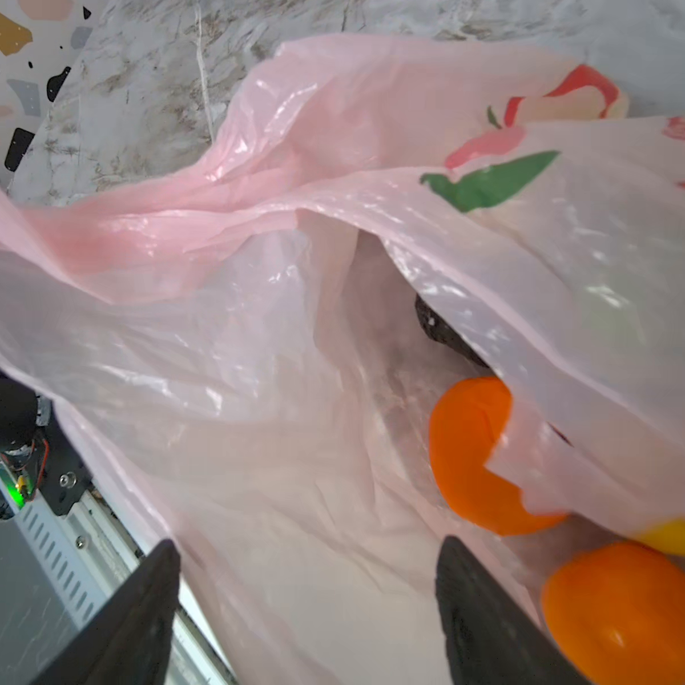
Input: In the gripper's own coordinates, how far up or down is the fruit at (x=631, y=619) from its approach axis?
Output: 70 millimetres down
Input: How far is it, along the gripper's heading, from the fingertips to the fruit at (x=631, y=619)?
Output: 27 millimetres
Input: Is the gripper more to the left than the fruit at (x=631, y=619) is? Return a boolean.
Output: true
